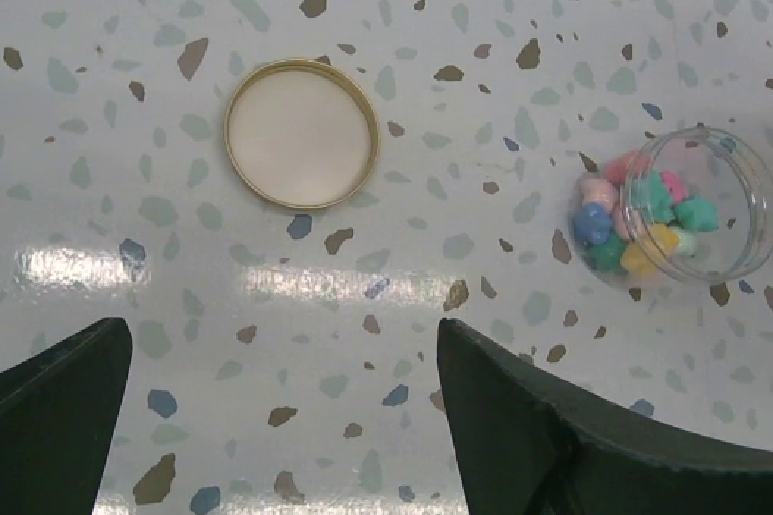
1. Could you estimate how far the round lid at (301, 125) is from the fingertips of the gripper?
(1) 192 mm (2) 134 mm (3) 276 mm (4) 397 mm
1
